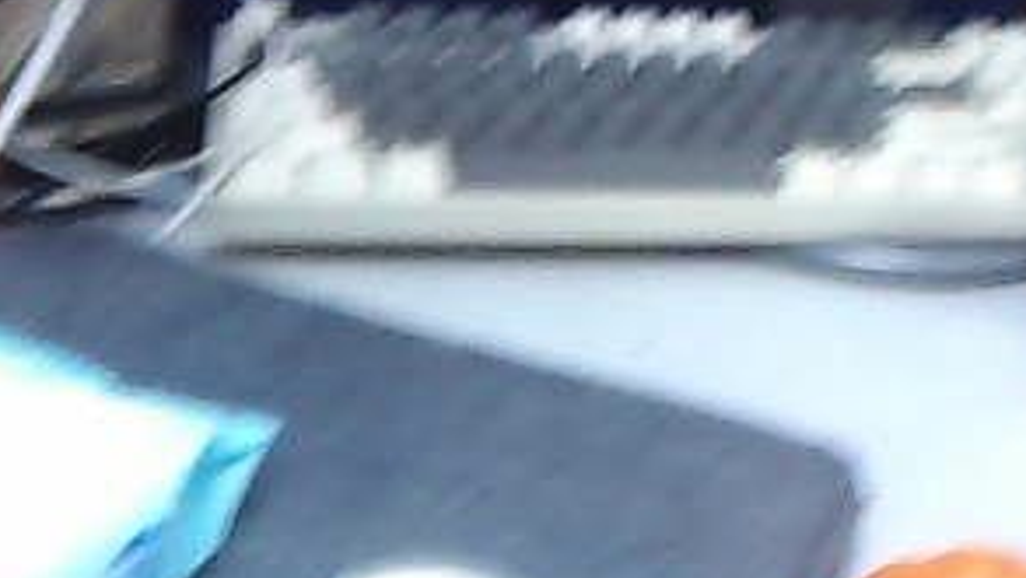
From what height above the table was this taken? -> 24.9 cm.
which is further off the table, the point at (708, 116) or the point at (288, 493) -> The point at (708, 116).
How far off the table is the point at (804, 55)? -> 5.4 cm.
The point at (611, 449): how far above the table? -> 2.4 cm.
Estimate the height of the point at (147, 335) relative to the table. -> 2.4 cm.
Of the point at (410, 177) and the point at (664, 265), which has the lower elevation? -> The point at (664, 265).
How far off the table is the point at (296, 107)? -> 4.2 cm.
